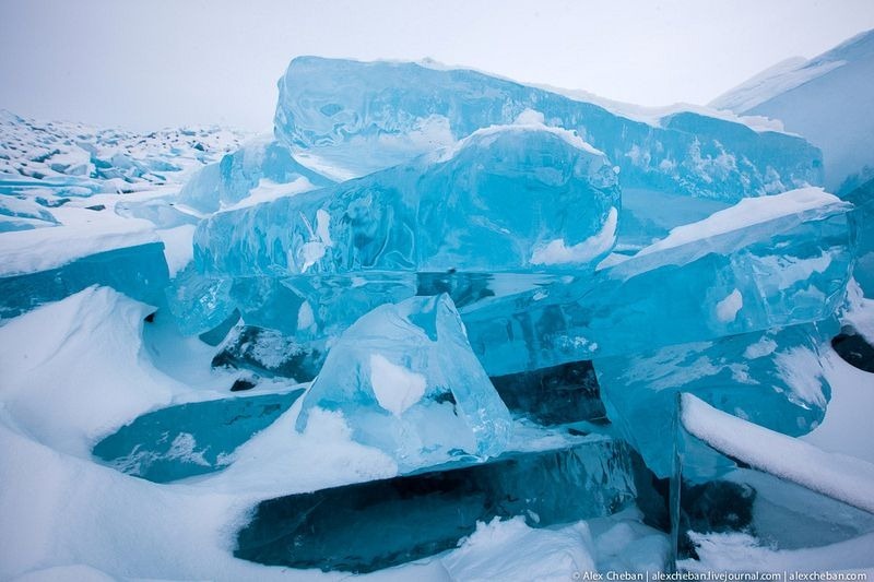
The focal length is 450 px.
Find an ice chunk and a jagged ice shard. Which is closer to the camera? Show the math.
Ice chunk: pixel (476, 101), depth: about 163.7 cm
Jagged ice shard: pixel (682, 286), depth: about 123.6 cm
Depths: 123.6 < 163.7
Answer: jagged ice shard
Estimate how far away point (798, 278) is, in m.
1.171
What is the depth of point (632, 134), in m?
1.605
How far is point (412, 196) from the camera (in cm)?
122.2
